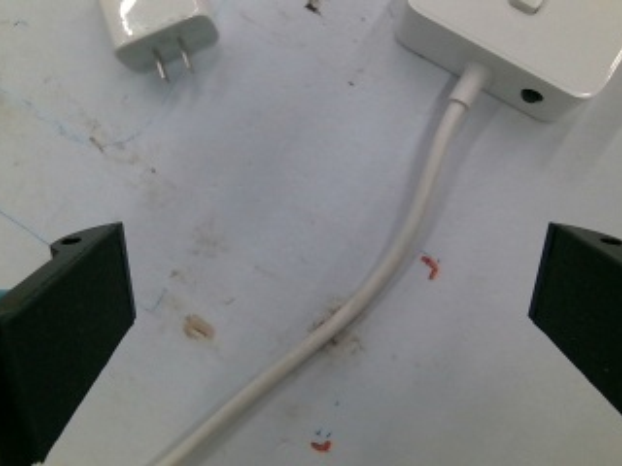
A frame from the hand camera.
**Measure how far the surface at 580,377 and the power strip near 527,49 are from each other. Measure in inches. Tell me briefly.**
Looks like 5.6 in.

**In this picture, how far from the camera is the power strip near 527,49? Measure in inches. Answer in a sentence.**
That's 6.6 in.

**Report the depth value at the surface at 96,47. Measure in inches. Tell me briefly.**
About 8.3 in from the camera.

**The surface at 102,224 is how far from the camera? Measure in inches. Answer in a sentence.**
The depth is 8.2 in.

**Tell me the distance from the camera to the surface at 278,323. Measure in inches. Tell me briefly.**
Depth: 7.9 in.

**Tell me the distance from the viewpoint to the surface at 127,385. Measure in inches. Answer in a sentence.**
It's about 8.0 in away.

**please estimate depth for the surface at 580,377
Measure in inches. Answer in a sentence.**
It's about 7.5 in away.

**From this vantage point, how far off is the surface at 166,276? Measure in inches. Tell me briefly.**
Approximately 8.0 in.

